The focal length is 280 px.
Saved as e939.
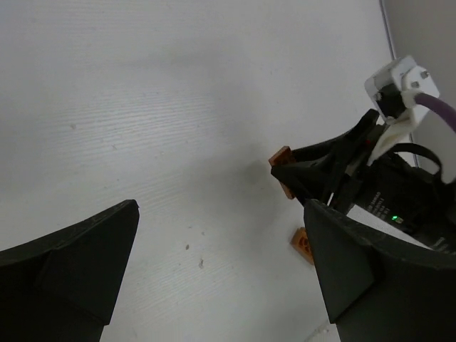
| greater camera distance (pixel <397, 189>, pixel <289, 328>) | pixel <289, 328> |
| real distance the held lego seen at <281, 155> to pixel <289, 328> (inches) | 9.7 |
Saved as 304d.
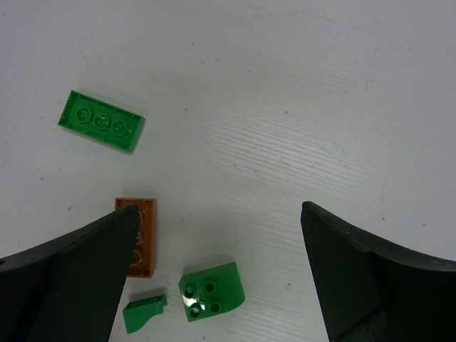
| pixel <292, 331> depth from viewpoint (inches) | 9.3 |
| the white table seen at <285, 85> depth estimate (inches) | 9.6 |
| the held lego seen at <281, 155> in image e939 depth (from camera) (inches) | 13.5 |
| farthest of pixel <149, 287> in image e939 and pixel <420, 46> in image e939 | pixel <420, 46> in image e939 |
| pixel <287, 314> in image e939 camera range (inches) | 15.4 |
